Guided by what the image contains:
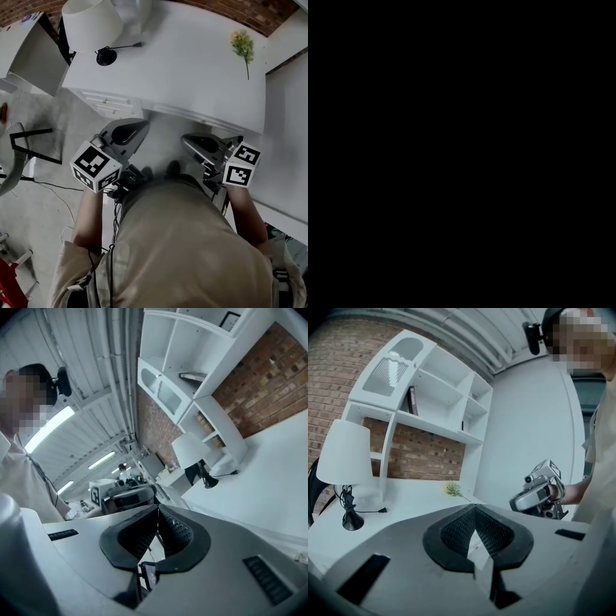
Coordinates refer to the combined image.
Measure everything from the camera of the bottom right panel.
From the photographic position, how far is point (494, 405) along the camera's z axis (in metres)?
1.148

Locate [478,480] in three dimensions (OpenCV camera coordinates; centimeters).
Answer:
(22.4, 25.3, 121.4)

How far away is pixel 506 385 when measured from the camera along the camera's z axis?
1.009 meters

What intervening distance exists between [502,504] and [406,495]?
0.931m

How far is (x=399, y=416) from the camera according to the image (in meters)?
0.470

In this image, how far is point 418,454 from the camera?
78.8cm

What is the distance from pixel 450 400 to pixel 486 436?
68.4 centimetres

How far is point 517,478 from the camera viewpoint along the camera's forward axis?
81.7 cm

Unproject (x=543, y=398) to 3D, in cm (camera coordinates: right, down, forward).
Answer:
(84.9, -68.6, 61.9)

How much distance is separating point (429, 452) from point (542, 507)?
87.5cm

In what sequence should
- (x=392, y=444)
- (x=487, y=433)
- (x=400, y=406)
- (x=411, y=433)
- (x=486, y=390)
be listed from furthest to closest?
(x=487, y=433)
(x=486, y=390)
(x=411, y=433)
(x=392, y=444)
(x=400, y=406)

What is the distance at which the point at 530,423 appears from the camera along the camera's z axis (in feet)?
2.465

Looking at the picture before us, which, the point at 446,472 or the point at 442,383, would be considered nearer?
the point at 442,383

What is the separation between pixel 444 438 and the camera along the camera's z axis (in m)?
0.915

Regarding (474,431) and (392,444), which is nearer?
(392,444)

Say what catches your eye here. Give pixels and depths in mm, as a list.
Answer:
- flowers [453, 488]: 760 mm

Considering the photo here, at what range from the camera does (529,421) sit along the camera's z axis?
0.756m

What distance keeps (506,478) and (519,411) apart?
0.806 meters
